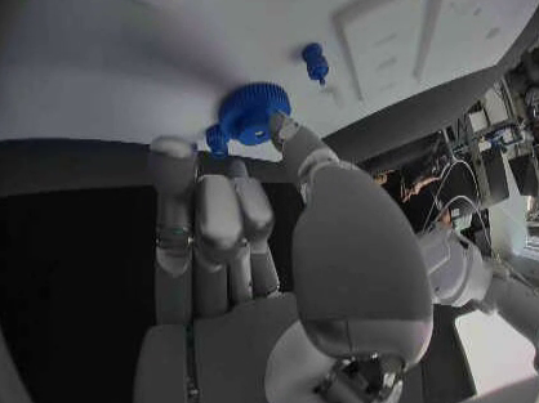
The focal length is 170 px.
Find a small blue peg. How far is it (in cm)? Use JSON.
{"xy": [316, 61], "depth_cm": 9.1}
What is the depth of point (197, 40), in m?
0.069
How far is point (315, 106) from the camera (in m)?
0.165
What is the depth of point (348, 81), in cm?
13.5
